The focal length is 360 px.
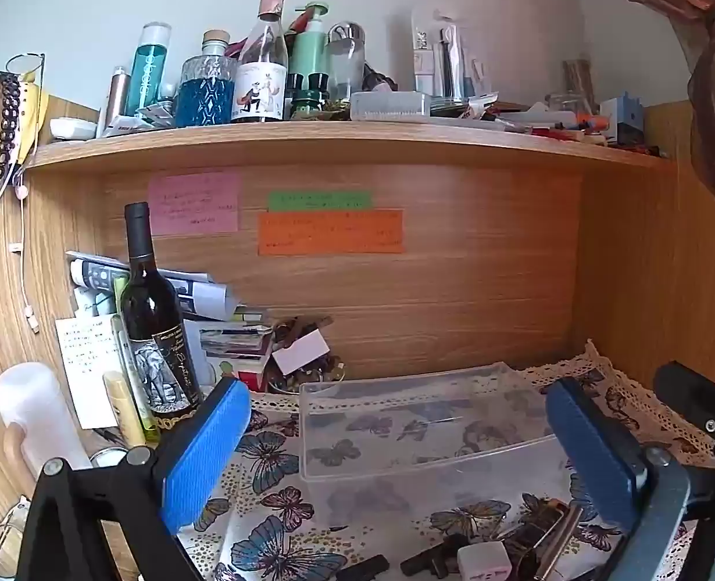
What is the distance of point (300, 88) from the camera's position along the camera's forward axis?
34.5 centimetres

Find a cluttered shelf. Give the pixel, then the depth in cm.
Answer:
(340, 135), 26.6 cm

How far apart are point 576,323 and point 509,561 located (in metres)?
0.47

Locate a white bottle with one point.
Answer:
[38,415]

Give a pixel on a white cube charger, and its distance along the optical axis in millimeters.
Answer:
[483,563], 191 millimeters

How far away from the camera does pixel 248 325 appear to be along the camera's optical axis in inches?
16.91

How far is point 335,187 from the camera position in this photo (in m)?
0.48

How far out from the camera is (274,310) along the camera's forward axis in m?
0.52

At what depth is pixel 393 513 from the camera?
0.929 ft

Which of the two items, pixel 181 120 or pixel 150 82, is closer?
pixel 181 120

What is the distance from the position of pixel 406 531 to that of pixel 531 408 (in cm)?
26.6

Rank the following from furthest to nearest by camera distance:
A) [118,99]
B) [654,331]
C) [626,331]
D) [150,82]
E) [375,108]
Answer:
[626,331] > [654,331] > [150,82] > [118,99] > [375,108]

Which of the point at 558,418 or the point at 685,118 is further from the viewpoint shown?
the point at 685,118

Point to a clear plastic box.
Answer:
[428,426]

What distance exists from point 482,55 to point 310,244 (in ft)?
1.25

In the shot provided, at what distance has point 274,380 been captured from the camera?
459mm

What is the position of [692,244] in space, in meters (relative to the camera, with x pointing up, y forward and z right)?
(0.051, 0.283, 0.396)

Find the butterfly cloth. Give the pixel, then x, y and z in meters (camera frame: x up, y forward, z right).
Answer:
(271, 548), at (-0.222, 0.243, -0.081)

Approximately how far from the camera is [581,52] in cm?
45.6

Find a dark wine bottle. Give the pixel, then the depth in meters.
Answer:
(157, 326), 0.319 meters

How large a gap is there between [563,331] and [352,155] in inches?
19.02

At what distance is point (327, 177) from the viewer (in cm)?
47.8

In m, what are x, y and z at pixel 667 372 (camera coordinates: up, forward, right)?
(-0.036, 0.101, 0.124)
